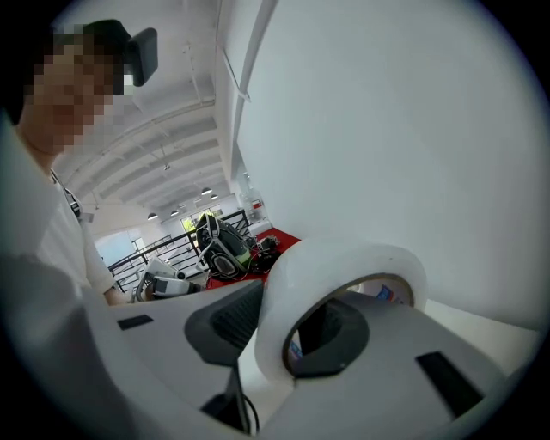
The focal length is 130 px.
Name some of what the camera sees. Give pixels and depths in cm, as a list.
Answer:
- railing (164, 249): 384.9 cm

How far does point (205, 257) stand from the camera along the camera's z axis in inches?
30.70

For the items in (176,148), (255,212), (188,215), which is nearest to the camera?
(255,212)

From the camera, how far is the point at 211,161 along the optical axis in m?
4.743

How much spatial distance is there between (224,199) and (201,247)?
524.4cm

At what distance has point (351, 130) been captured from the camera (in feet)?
1.199

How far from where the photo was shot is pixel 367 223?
0.454m

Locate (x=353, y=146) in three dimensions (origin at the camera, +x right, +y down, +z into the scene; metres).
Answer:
(0.272, -0.253, 0.390)

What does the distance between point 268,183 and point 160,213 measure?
6.267 meters

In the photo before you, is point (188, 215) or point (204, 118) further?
point (188, 215)

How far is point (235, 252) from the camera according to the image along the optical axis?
0.856 meters

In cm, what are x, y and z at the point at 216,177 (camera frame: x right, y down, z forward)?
(-254.1, -168.7, 505.0)

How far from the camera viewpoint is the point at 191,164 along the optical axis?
14.693 feet

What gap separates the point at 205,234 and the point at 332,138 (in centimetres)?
90.9

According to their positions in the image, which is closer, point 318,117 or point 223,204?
point 318,117

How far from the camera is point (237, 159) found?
3055mm

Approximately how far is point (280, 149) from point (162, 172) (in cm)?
585.5

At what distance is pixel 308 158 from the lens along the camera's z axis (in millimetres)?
643
